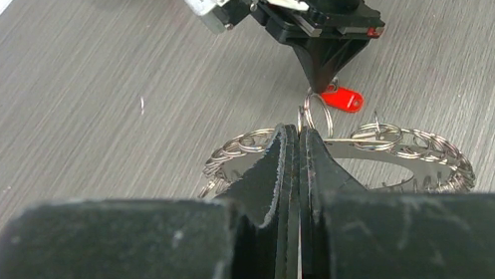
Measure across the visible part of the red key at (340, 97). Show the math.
True size ≈ 3.8 cm
Edge pixels: (325, 92), (361, 105)
Size in pixels = √((361 - 325)² + (105 - 92)²) = 38 px
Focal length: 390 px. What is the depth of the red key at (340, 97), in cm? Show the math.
Distance = focal length × true size / size in pixels = 390 × 3.8 / 38 = 39.0 cm
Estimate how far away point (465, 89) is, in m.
0.365
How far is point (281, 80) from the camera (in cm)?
41.4
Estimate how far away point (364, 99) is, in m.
0.382
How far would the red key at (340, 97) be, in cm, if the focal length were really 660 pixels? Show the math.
Distance = focal length × true size / size in pixels = 660 × 3.8 / 38 = 66.0 cm
